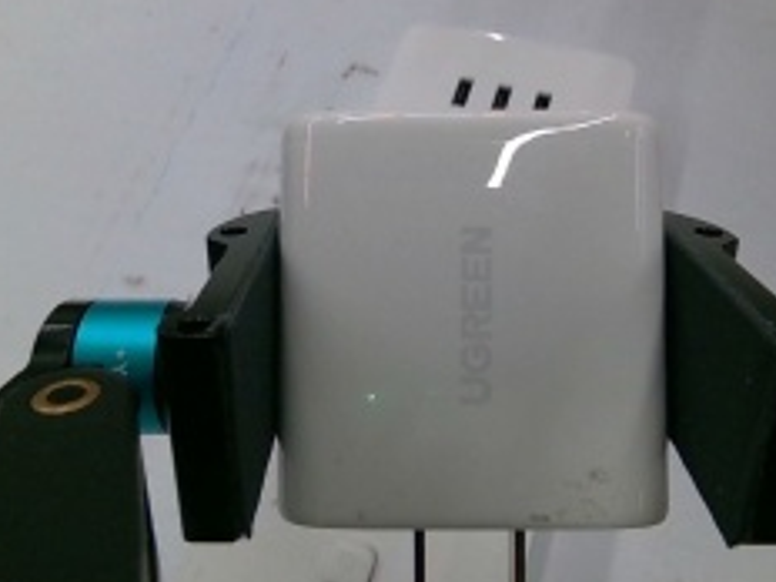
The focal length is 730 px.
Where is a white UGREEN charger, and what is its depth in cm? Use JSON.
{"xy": [473, 225], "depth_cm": 7.8}
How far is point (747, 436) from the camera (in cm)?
6.7
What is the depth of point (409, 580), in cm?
18.5
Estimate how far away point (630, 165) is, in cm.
7.8
